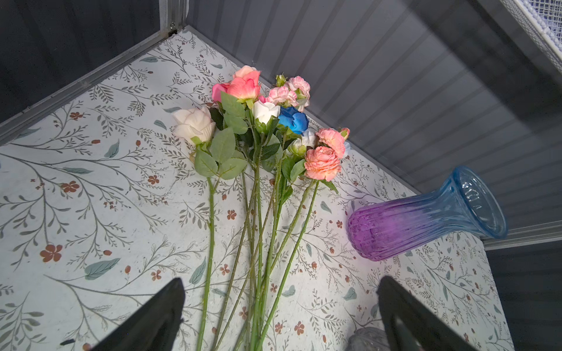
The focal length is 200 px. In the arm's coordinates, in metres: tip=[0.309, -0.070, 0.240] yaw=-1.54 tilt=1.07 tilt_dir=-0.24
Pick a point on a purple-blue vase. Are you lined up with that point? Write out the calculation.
Purple-blue vase: pixel (391, 227)
Spot straight below the gripper: (206, 299)
Gap right in the image ≈ 0.279 m
Gap up in the image ≈ 0.099 m
Image right, in the arm's axes = (cos(yaw), sin(yaw)) = (cos(-1.54), sin(-1.54)) = (0.031, -1.000)
Image up, in the arm's axes = (-sin(yaw), cos(yaw)) = (1.000, 0.031)
Move = gap right × image right + gap up × image up = 0.279 × (0.031, -1.000) + 0.099 × (1.000, 0.031) = (0.108, -0.276) m
Target = tip + move = (0.309, -0.070) + (0.108, -0.276) = (0.417, -0.346) m
Length of the move = √(0.108² + (-0.276)²) = 0.296 m
Lined up (within 0.02 m)? 0.296 ≥ 0.02, so no
